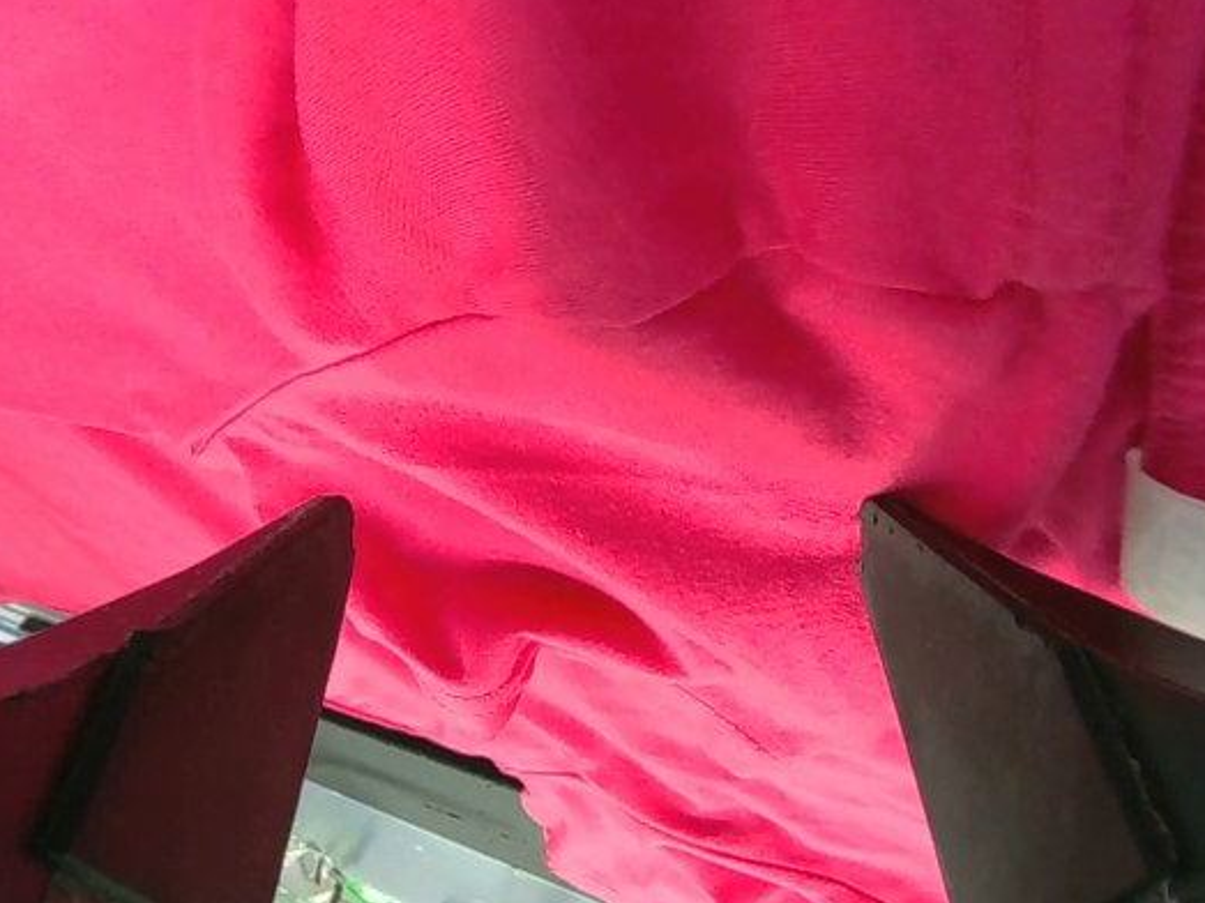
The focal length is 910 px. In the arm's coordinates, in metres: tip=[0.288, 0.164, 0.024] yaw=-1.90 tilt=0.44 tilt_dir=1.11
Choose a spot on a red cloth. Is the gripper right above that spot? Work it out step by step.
Red cloth: at (607, 210)
Spot straight below the gripper: (627, 472)
Gap right in the picture ~ -0.003 m
Gap up in the picture ~ 0.054 m
Picture right, in the arm's axes = (cos(yaw), sin(yaw)) = (cos(-1.90), sin(-1.90)) = (-0.323, -0.946)
Picture up, in the arm's axes = (-sin(yaw), cos(yaw)) = (0.946, -0.323)
Move = gap right * picture right + gap up * picture up = -0.003 * (-0.323, -0.946) + 0.054 * (0.946, -0.323) = (0.052, -0.015) m
Target = tip + move = (0.288, 0.164) + (0.052, -0.015) = (0.340, 0.149) m
Distance to move = sqrt(0.052**2 + (-0.015)**2) = 0.054 m
Lined up (within 0.02 m)? 0.054 >= 0.02, so no
